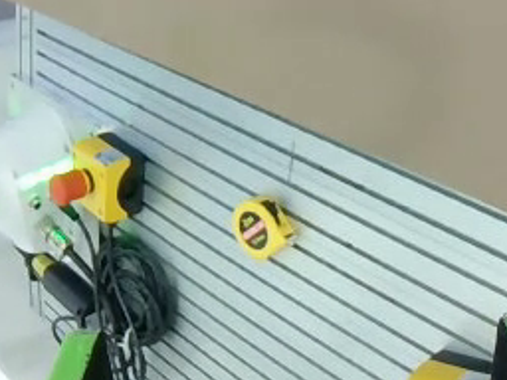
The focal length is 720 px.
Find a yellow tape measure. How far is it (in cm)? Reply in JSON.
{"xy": [262, 224], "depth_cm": 68.5}
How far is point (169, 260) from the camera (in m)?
0.841
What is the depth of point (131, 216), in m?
0.839
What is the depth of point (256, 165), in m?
0.701
